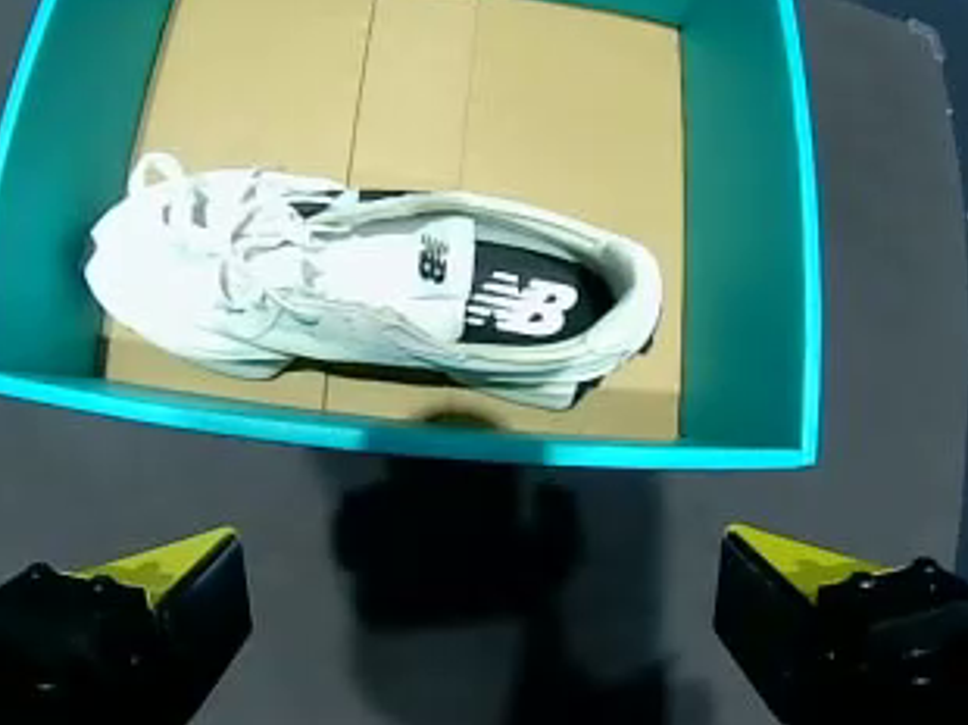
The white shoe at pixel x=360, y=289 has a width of 8 cm.
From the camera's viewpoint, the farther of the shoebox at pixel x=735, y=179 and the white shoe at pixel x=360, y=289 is the shoebox.
